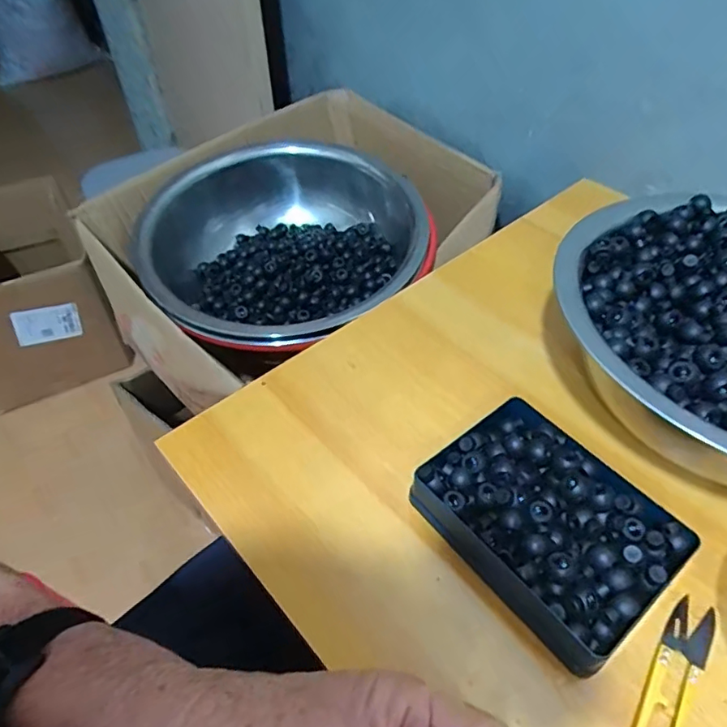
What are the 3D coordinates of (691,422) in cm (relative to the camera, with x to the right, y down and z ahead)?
(19.3, 3.5, 31.1)

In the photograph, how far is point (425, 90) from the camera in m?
1.111

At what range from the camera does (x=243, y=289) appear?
2.014ft

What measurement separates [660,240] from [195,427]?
0.396m

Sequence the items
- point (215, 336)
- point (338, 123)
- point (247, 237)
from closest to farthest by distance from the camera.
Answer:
point (215, 336) → point (247, 237) → point (338, 123)

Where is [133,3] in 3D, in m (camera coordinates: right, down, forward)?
(-0.423, -0.662, 0.975)

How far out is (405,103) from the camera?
1.121 meters

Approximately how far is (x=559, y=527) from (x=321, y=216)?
0.512 metres

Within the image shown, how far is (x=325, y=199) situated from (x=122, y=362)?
23.48 inches

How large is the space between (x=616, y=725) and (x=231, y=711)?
0.714 feet

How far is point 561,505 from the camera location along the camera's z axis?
0.340 metres

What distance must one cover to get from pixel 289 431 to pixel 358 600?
13.1cm

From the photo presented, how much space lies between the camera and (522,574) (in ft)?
1.010

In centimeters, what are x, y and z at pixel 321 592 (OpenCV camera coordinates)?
(-2.6, 14.2, 32.8)

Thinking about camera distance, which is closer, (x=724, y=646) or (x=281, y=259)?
(x=724, y=646)

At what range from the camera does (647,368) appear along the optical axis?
13.50 inches

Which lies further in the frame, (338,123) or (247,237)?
(338,123)

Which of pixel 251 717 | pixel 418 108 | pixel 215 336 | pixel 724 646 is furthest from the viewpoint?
pixel 418 108

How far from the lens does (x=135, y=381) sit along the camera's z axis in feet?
2.423

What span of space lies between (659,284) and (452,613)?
0.284 metres

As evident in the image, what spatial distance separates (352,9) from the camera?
0.968 meters

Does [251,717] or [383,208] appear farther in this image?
[383,208]

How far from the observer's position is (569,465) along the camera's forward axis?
1.129ft
